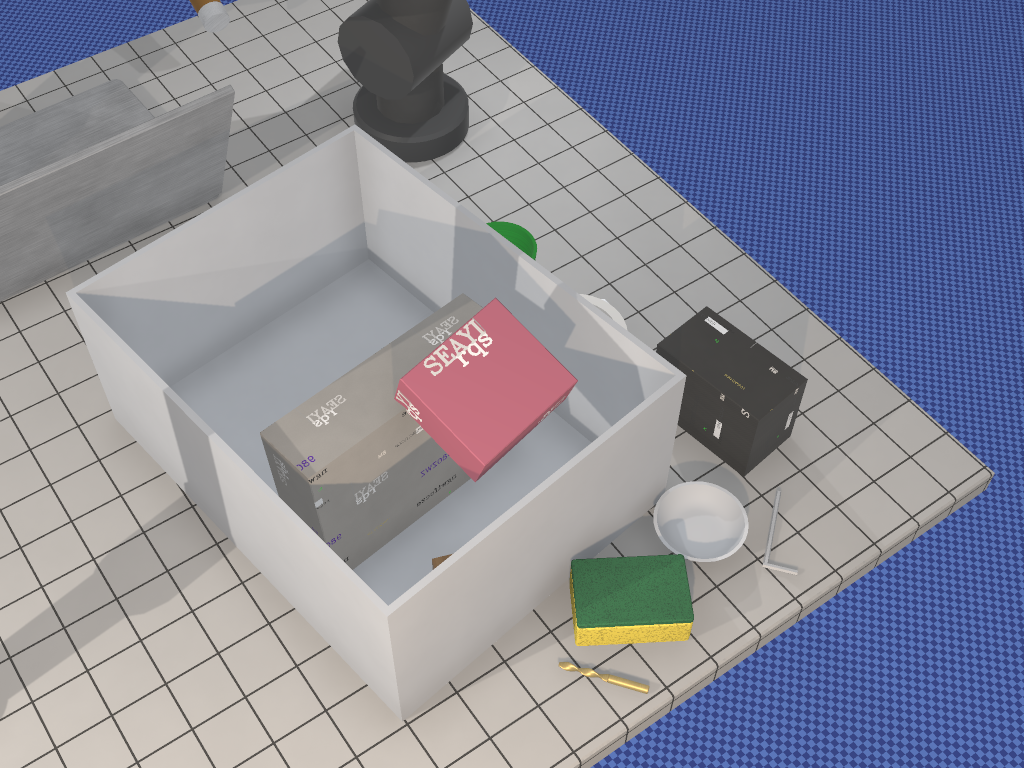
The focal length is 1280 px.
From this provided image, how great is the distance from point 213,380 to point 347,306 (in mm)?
149

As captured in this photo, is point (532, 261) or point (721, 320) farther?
point (721, 320)

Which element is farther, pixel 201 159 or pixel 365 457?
pixel 201 159

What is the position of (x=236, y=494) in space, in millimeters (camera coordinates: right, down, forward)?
(-211, 84, 979)

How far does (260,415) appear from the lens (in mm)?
1164

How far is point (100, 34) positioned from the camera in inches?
104.44

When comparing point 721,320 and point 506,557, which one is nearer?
point 506,557

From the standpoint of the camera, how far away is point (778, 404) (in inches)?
42.33

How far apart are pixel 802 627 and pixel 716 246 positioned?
739mm

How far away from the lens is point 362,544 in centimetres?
105.0

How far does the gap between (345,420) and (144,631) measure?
0.808 feet

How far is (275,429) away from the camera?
0.98 meters

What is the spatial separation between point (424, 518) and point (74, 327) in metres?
0.41

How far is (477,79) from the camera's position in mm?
1467

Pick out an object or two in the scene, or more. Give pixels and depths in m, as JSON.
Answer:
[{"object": "sponge", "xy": [630, 600], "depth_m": 1.011}, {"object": "bowl", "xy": [700, 521], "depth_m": 1.096}]

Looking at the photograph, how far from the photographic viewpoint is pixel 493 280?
1.12m

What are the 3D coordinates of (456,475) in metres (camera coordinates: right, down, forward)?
(-0.048, 0.078, 1.098)

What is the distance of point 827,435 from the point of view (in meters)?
1.16
